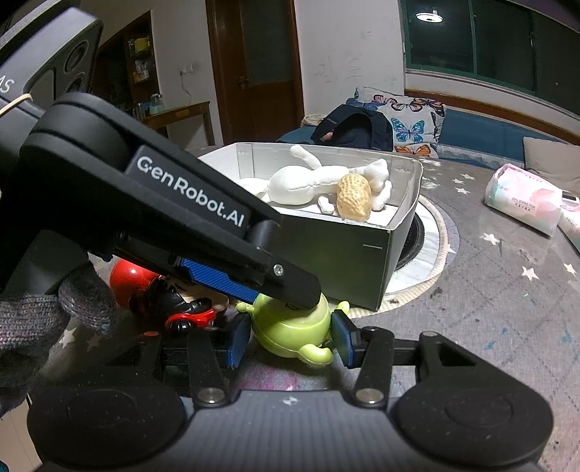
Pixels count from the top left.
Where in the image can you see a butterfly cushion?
(410,119)

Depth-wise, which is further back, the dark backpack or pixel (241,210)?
the dark backpack

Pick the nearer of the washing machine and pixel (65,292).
I can't see the washing machine here.

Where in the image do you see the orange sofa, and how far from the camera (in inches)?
I can't see the orange sofa here.

